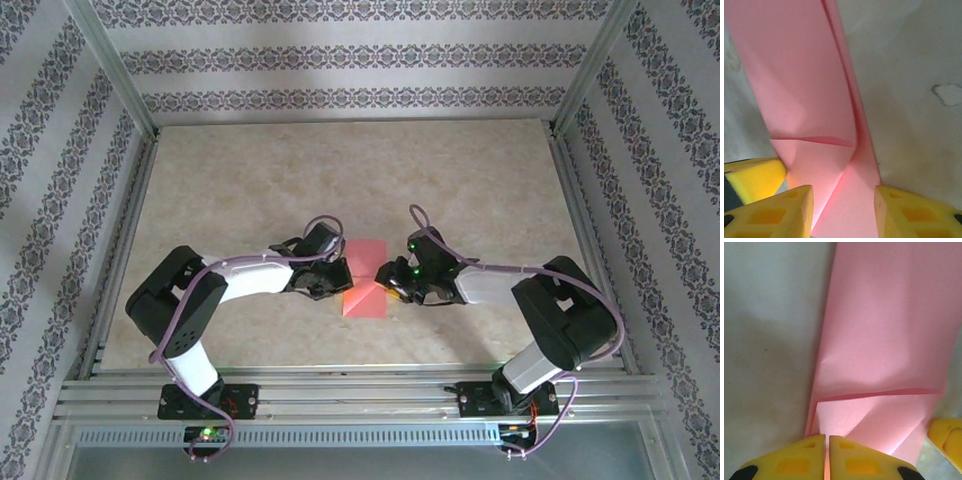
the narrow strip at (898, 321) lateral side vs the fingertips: right
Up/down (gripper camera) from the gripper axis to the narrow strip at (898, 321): up
